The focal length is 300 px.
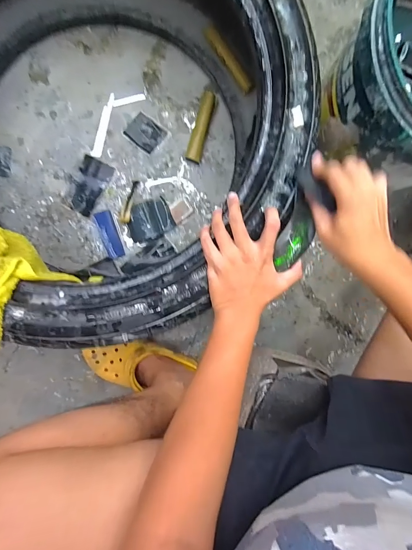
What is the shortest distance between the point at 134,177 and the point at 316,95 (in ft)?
1.220

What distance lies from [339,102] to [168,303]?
39.4cm

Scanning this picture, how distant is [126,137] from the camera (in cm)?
61.6

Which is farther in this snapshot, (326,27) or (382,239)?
(326,27)

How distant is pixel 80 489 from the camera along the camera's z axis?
248mm

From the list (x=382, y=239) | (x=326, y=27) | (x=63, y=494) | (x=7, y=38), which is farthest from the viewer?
(x=326, y=27)

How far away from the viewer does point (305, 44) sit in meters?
0.396

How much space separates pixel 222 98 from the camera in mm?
621

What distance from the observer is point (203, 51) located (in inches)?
23.36

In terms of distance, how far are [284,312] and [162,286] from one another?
1.158ft

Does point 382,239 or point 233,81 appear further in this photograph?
point 233,81

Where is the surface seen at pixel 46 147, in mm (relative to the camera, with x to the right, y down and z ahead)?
(-327, -261, 614)

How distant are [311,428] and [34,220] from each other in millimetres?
623

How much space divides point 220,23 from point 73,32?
296 millimetres

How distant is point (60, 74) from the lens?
0.611m

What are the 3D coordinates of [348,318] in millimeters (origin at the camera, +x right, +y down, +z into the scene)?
(316, 98, 665)

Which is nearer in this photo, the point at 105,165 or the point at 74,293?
the point at 74,293

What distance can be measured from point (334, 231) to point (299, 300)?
0.335 meters

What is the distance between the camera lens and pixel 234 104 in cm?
59.9

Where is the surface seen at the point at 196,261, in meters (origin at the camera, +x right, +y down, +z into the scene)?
(-0.013, -0.018, 0.394)

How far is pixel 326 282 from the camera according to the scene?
2.159 ft

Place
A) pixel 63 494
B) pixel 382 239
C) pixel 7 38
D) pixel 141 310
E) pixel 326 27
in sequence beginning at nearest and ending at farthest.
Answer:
pixel 63 494 → pixel 382 239 → pixel 141 310 → pixel 7 38 → pixel 326 27

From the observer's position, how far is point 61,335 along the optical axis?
0.382 metres
